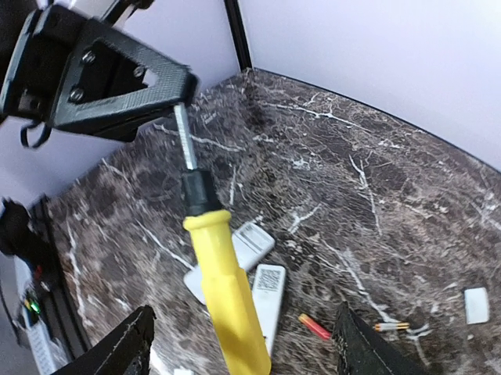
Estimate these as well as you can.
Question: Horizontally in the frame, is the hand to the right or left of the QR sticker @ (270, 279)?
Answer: Left

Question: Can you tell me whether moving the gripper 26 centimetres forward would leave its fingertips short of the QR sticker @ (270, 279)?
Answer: No

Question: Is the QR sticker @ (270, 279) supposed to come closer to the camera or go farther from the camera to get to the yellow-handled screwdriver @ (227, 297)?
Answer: Closer

